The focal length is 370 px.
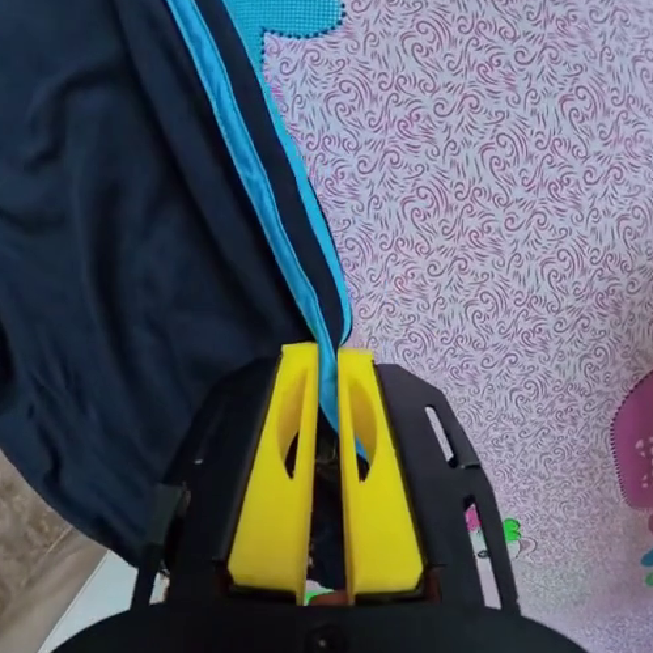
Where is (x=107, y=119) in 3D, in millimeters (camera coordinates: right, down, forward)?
(-112, -109, 154)

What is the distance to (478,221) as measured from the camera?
142mm

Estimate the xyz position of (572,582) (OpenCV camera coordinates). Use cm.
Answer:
(21.5, 21.6, 22.6)

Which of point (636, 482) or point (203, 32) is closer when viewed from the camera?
point (203, 32)

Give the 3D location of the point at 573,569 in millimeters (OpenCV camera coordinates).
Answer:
(204, 194, 218)

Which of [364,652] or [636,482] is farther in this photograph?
[636,482]

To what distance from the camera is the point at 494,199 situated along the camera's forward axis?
13.7 cm

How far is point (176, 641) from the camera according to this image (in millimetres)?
39

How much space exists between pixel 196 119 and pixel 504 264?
15.0cm

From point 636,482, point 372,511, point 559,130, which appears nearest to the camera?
point 372,511

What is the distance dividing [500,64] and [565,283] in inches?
3.71

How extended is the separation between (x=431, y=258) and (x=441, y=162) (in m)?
0.041

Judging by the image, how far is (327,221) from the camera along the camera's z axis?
15.9 cm

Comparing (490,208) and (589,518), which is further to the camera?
(589,518)

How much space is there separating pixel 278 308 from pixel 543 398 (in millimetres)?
142

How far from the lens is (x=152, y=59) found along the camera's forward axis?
13.6cm

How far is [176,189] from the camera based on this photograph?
0.167m

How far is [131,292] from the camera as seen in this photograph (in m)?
0.195

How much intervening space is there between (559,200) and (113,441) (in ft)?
1.074

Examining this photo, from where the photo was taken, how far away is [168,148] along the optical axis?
0.157 m

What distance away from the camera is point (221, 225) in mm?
165

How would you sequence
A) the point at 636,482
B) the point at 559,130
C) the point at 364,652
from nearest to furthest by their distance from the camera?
the point at 364,652 → the point at 559,130 → the point at 636,482

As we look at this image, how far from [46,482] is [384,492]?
0.416 m
